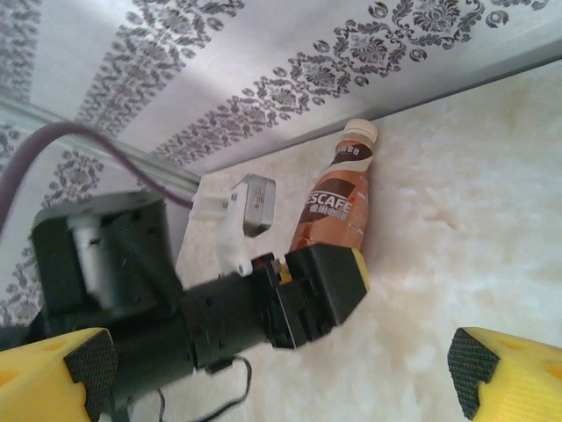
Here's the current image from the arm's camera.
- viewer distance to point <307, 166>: 0.43 meters
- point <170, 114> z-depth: 0.49 meters
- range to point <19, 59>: 0.44 meters
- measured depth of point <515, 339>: 0.08 meters
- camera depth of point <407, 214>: 0.29 meters
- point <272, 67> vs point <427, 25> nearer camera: point <427, 25>
